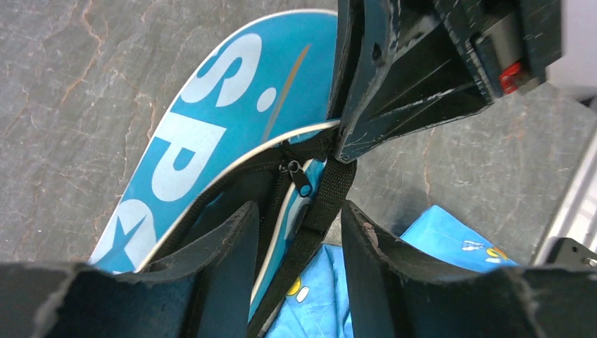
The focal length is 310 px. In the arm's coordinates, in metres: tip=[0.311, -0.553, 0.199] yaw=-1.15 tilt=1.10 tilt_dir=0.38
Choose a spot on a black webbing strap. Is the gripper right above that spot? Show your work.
Black webbing strap: at (338, 172)
Going straight down, the gripper lands at: (296, 211)
Offset right in the image ≈ 0.024 m
Offset up in the image ≈ 0.022 m
Image right, in the arm's axes = (cos(yaw), sin(yaw)) = (cos(-1.15), sin(-1.15)) = (0.408, -0.913)
Image up, in the arm's axes = (-sin(yaw), cos(yaw)) = (0.913, 0.408)
Move = offset right × image right + offset up × image up = 0.024 × (0.408, -0.913) + 0.022 × (0.913, 0.408) = (0.030, -0.013) m
Target = tip + move = (0.311, -0.553) + (0.030, -0.013) = (0.341, -0.566) m
Distance to move = √(0.030² + (-0.013)²) = 0.033 m
Lined up (within 0.02 m)? 0.033 ≥ 0.02, so no
